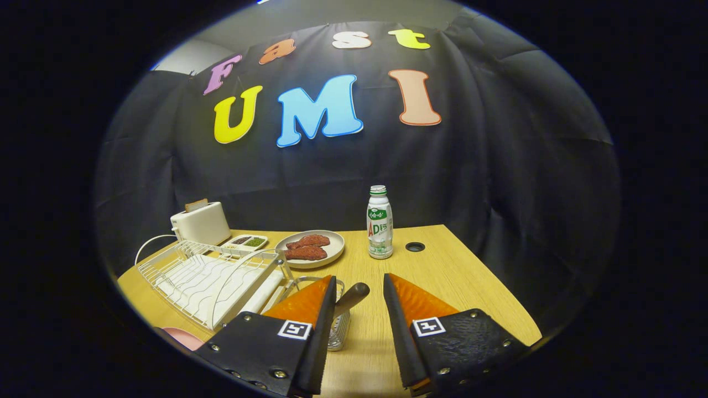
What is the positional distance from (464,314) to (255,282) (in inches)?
11.28

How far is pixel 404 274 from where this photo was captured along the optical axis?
352 millimetres

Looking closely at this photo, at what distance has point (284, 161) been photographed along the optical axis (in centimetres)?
61.6

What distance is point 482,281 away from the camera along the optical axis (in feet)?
0.88

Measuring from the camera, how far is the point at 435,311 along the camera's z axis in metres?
0.08

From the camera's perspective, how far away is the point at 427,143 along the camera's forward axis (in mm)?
566

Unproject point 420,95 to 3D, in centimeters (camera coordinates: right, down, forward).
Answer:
(22.5, -46.5, 51.8)

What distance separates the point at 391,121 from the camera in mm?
550

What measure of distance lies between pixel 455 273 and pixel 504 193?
0.45 metres

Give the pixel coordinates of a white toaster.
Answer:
[201, 223]

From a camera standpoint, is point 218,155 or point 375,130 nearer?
point 375,130

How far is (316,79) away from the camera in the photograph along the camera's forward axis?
53.1 cm

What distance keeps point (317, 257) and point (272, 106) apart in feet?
2.21

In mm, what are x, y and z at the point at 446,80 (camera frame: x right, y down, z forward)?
(356, -585, 493)

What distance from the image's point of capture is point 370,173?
0.60 meters

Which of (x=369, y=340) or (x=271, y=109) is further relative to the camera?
(x=271, y=109)

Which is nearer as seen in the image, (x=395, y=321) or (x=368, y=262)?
(x=395, y=321)

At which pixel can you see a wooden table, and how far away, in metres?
(443, 265), 0.360 metres

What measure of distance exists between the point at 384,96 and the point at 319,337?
706 mm

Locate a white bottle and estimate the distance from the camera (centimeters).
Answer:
(379, 223), 40.2 centimeters

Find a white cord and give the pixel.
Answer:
[143, 245]
